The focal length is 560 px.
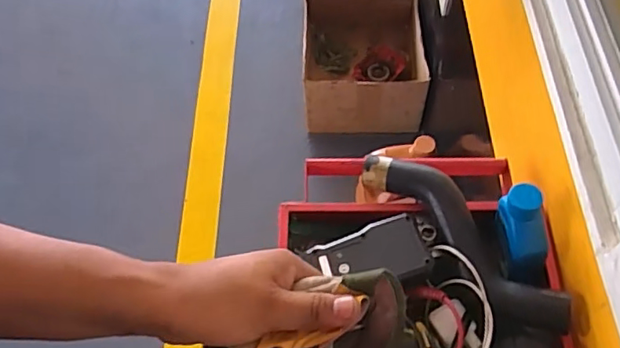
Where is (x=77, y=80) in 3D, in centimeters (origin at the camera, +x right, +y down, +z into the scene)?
(-87.4, -35.3, 211.7)

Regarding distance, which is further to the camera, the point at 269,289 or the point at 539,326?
the point at 539,326

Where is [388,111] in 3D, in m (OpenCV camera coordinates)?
(0.224, -0.177, 1.572)

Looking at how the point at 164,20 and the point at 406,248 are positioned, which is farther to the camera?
the point at 164,20

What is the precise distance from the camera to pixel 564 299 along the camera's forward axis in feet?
2.013

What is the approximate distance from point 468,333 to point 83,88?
73.05 inches

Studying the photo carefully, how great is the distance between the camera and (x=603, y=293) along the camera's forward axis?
58.3 centimetres

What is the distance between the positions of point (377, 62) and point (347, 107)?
0.260 meters

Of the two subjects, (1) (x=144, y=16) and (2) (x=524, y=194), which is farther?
(1) (x=144, y=16)

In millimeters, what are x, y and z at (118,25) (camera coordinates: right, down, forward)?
(-720, -561, 2113)

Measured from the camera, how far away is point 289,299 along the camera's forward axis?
0.373 metres

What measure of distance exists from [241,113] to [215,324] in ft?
4.707

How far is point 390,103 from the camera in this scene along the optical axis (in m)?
1.539

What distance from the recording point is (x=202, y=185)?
1.861 m

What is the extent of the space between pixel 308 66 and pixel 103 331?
151.3cm

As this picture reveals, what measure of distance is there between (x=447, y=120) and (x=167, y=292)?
1.358 meters

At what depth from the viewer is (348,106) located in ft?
5.096

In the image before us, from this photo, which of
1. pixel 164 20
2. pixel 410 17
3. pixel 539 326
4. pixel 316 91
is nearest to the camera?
pixel 539 326

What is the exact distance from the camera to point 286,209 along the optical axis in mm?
735

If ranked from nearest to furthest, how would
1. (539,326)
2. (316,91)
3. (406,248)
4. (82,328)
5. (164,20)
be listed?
(82,328) < (539,326) < (406,248) < (316,91) < (164,20)

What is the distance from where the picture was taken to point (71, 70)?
213.4 cm

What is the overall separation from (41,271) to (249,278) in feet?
0.419

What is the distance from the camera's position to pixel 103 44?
6.955ft
